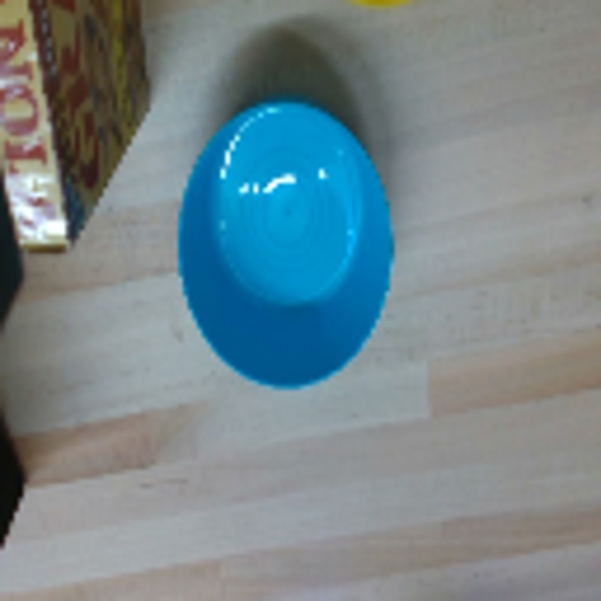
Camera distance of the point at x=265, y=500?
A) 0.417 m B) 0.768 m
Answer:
A
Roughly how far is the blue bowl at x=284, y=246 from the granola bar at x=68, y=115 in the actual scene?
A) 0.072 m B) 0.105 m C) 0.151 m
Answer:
C
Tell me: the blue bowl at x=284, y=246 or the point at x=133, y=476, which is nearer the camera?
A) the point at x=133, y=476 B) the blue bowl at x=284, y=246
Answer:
B
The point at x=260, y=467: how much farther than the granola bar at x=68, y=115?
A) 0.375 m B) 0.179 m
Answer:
B
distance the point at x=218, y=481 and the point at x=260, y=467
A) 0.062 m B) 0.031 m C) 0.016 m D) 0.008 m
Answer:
B
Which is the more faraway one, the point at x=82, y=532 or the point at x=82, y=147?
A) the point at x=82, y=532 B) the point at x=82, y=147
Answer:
A
